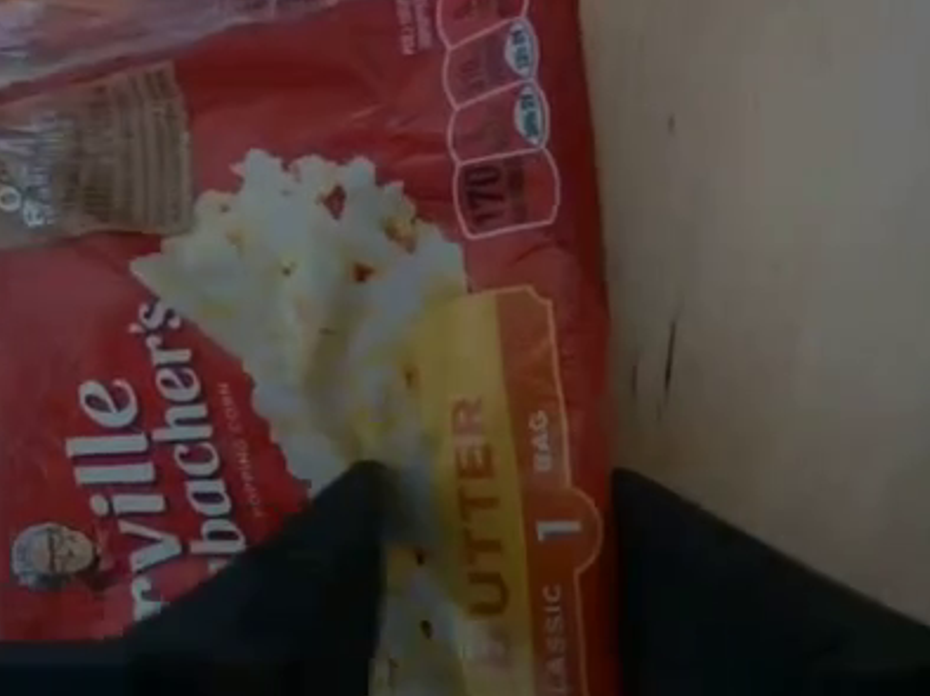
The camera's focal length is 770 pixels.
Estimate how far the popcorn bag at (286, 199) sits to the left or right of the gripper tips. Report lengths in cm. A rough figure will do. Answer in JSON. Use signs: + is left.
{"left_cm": 3}
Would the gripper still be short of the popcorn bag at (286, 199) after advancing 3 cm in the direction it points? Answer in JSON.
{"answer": false}
